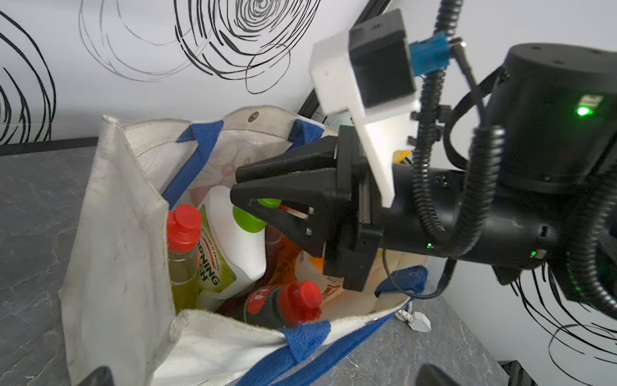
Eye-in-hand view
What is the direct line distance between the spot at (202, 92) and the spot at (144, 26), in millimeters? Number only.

175

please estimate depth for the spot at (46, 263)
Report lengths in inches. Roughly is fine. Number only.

13

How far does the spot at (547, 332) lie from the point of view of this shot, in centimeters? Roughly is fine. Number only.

71

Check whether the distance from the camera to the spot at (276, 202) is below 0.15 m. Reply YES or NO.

NO

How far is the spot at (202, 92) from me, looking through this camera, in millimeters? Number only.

602

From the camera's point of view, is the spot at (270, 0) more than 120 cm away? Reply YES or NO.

NO

